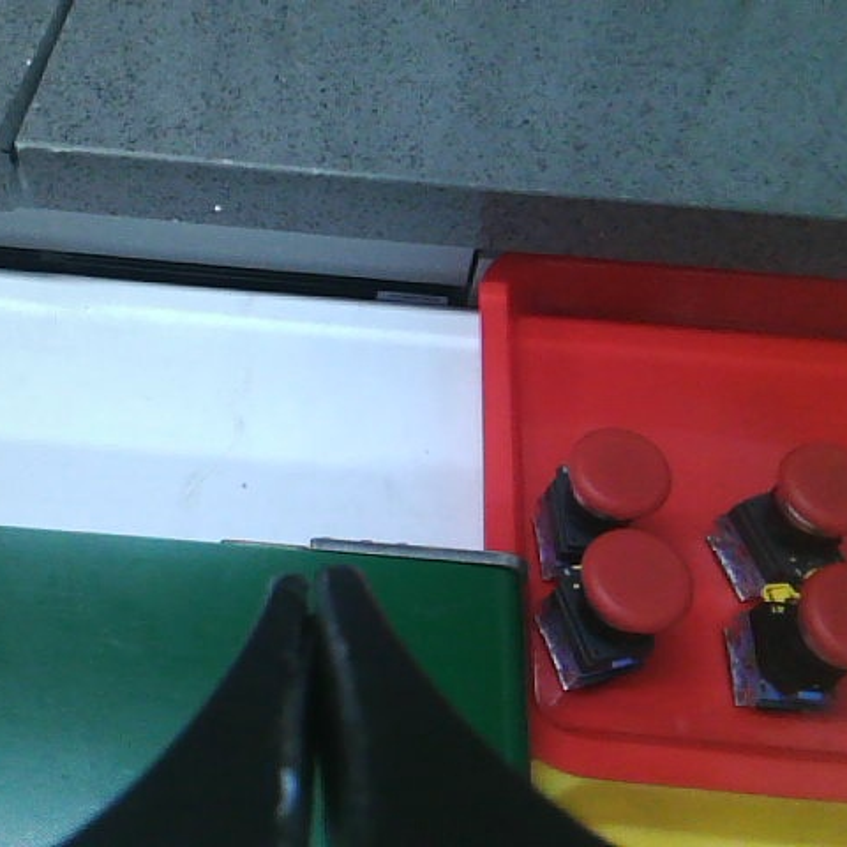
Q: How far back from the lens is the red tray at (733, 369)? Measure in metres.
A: About 0.443 m from the camera.
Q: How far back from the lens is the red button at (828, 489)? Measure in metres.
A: About 0.323 m from the camera.
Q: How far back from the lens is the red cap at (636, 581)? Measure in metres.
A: About 0.300 m from the camera.
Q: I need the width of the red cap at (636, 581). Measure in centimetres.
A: About 3.6 cm, judging by the image.
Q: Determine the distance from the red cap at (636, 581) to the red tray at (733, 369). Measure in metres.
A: roughly 0.192 m
